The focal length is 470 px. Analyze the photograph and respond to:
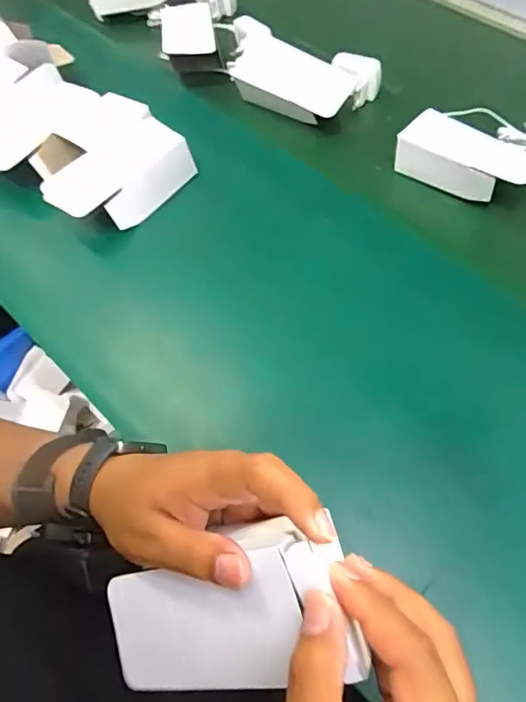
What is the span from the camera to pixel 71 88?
0.602 meters

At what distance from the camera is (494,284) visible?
0.469m

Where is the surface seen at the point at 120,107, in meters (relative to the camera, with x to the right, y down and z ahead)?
(-0.158, -0.276, 0.585)

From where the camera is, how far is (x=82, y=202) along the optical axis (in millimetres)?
506

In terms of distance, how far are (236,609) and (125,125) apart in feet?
1.728

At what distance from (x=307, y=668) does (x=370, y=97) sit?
63.0 centimetres

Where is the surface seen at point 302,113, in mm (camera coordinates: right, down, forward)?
(53, -288, 598)

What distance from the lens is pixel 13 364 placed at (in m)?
0.990

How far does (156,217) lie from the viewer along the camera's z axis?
0.547 m

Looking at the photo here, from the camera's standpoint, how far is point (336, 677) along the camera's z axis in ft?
0.543

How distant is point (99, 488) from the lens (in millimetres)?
278

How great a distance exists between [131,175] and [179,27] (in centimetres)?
36.7

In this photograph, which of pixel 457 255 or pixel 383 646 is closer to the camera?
pixel 383 646

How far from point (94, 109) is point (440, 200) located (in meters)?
0.403

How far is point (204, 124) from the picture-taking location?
614mm

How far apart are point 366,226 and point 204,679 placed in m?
0.431

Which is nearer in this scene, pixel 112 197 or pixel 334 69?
pixel 112 197

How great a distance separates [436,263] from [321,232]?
129 mm

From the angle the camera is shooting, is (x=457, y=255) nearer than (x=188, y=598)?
No

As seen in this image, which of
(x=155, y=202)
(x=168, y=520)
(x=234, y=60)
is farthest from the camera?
(x=234, y=60)

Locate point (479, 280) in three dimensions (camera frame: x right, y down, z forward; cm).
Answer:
(22.8, -7.4, 47.6)

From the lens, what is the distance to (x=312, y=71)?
0.602m

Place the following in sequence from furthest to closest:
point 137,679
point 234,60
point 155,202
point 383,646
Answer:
1. point 234,60
2. point 155,202
3. point 137,679
4. point 383,646
